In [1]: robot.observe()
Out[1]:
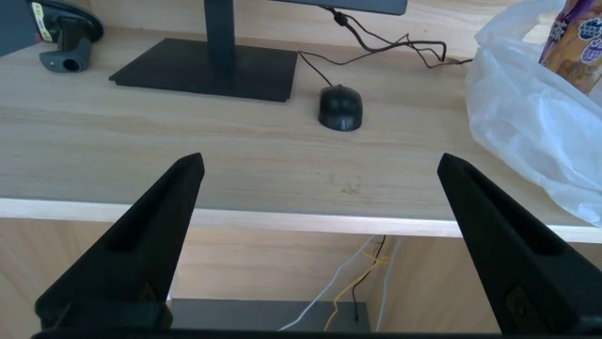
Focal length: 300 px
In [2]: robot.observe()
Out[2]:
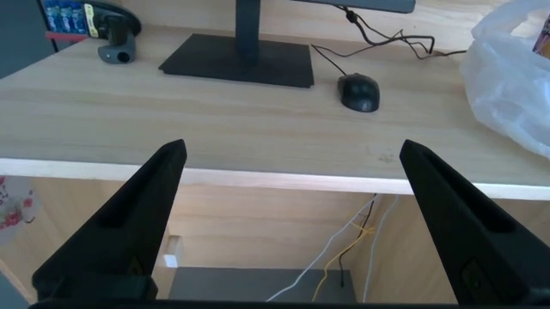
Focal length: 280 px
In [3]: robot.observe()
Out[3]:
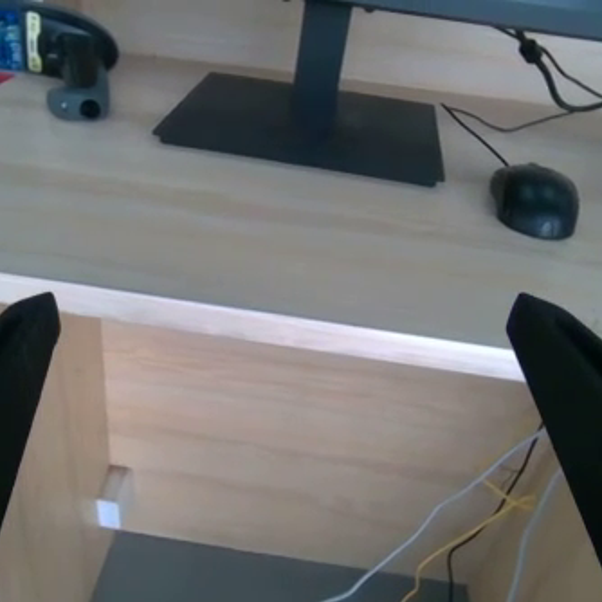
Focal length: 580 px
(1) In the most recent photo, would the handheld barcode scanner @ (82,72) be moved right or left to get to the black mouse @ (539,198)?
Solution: right
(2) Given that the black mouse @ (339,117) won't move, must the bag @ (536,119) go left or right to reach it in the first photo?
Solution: left
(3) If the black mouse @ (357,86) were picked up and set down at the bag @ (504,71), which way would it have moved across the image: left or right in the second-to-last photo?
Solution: right
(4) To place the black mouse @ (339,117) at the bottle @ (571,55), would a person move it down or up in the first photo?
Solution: up
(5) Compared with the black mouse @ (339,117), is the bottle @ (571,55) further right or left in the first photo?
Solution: right
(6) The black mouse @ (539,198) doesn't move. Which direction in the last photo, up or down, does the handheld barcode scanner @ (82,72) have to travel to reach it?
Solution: down
